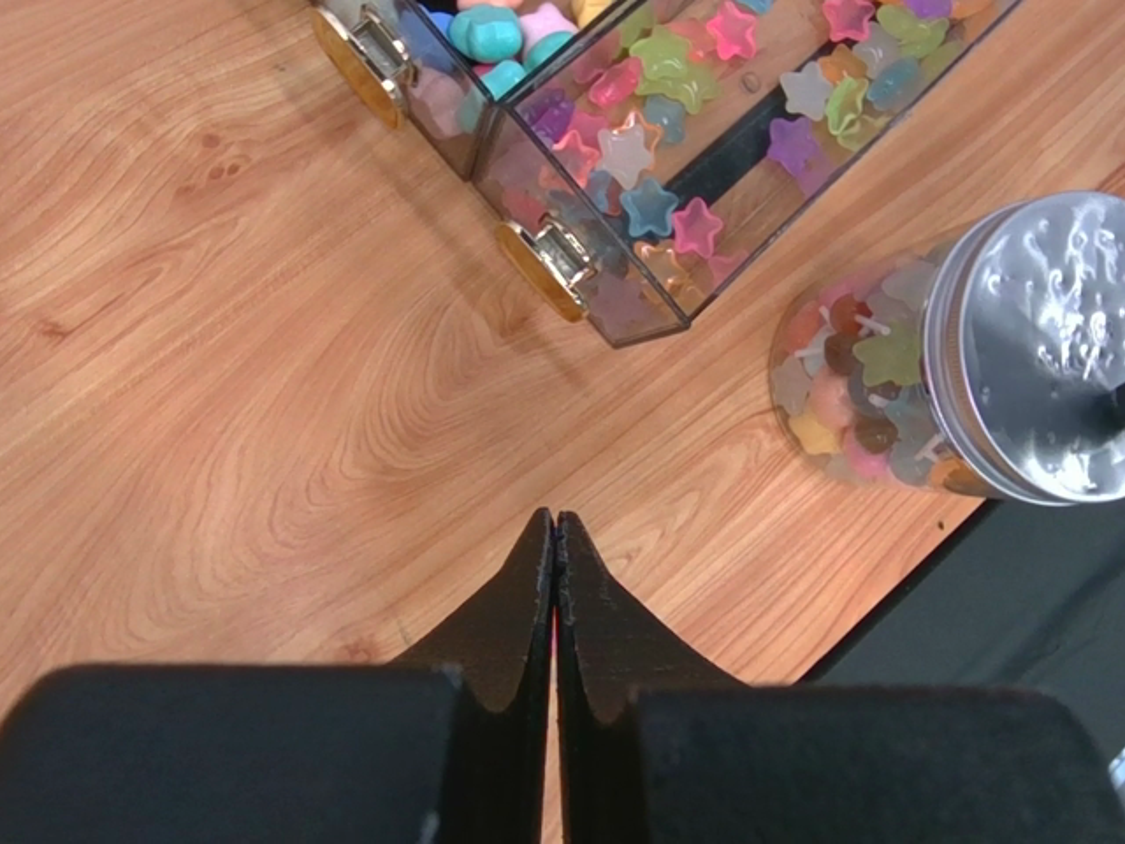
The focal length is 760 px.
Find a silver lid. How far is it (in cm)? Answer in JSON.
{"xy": [1066, 303], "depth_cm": 20.0}
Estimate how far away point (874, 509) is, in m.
0.300
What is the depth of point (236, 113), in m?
0.251
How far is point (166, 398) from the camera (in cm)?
24.4
